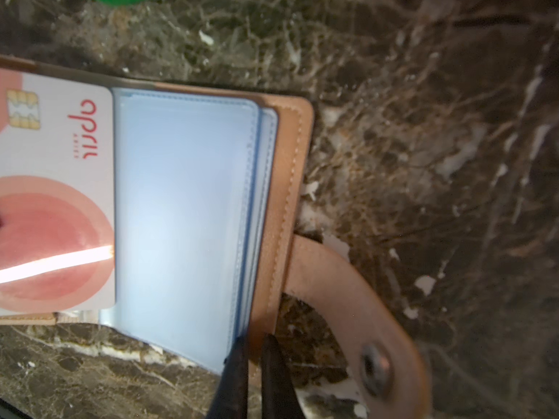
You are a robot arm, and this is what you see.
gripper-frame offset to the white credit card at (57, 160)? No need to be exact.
3 inches left, 2 inches up and 1 inch forward.
